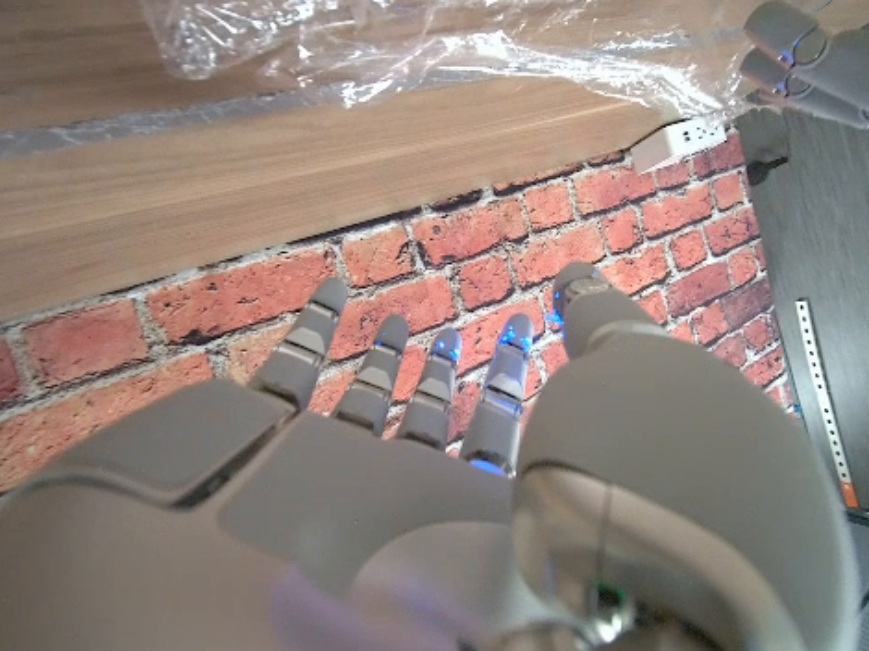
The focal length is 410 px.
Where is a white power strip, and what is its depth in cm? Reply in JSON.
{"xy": [688, 135], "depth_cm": 64.2}
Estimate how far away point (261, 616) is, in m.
0.051
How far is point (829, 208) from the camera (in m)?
1.533
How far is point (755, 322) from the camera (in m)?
0.826
